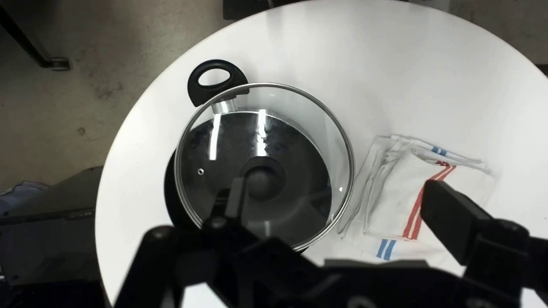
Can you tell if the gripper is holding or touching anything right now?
It's hard to tell for sure, because the dark gripper overlaps the edge of the glass lid in this view.
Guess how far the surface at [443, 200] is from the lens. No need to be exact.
Roughly 0.14 meters
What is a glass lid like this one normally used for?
It's normally used to cover a pot or pan while cooking, keeping heat and steam in while letting you see the food.
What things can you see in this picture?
I can see a dark pan with a glass lid, a folded white cloth with red and blue stripes, a round white table, and parts of a black gripper.
